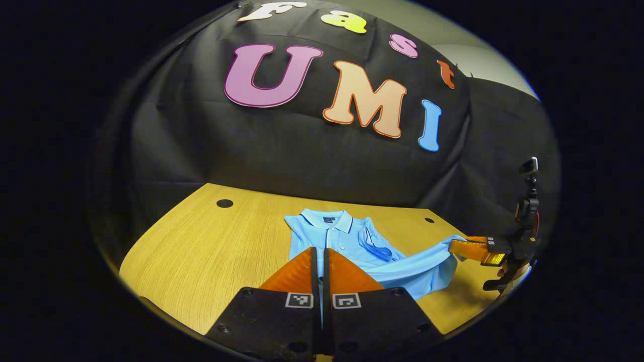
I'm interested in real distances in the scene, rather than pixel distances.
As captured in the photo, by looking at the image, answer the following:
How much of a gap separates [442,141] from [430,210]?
414 millimetres

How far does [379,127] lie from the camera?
1.794ft

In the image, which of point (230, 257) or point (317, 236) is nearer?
point (230, 257)

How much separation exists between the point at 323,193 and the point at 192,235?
468mm

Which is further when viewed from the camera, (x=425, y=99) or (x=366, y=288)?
(x=425, y=99)

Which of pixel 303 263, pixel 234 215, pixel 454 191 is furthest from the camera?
pixel 454 191

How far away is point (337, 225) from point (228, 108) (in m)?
0.568

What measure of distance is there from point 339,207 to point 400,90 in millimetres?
616

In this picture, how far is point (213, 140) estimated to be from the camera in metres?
0.449

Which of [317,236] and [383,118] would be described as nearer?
[317,236]

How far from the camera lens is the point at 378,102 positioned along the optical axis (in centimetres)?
51.4

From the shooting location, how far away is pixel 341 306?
0.184 feet

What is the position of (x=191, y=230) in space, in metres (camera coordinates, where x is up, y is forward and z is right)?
(-0.118, 0.267, -0.301)

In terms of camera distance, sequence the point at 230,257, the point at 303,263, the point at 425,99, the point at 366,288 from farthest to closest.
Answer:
the point at 425,99, the point at 230,257, the point at 303,263, the point at 366,288

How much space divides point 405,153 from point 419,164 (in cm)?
11.0

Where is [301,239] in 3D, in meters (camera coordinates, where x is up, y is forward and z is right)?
(-0.146, 0.361, -0.049)

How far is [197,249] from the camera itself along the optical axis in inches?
8.69

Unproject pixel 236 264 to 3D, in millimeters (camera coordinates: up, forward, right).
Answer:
(-161, 226, -154)

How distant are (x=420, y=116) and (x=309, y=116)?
500 millimetres

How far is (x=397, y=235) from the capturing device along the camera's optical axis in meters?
0.445

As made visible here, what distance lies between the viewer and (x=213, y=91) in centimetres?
38.0

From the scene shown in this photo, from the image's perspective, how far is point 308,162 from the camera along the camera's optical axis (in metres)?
0.552

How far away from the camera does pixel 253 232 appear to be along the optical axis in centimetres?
34.1
